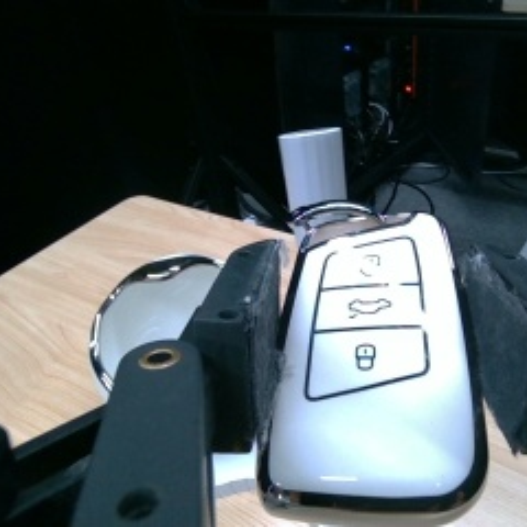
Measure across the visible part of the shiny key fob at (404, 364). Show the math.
Actual size ≈ 3.5 cm
Edges: (284, 364), (471, 364)
Size in the image = 471 − 284 = 187 px
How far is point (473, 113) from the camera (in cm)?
160.6
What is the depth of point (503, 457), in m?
0.329
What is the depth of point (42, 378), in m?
0.437
